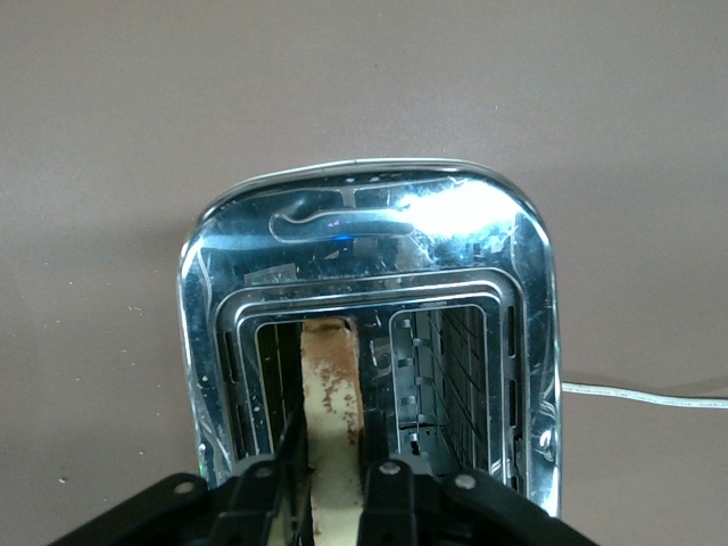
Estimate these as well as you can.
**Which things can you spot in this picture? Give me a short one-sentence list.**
I can see a shiny toaster, a slice of bread, black gripper fingers, a pale cord and some crumbs on a plain surface.

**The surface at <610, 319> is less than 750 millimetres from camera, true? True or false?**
True.

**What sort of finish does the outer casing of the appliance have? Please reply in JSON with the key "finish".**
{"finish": "shiny, reflective metallic"}

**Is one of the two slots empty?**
Yes, the right one.

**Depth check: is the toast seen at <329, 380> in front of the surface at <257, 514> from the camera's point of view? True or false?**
False.

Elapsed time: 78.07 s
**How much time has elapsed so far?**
The elapsed time is 78.07 seconds.

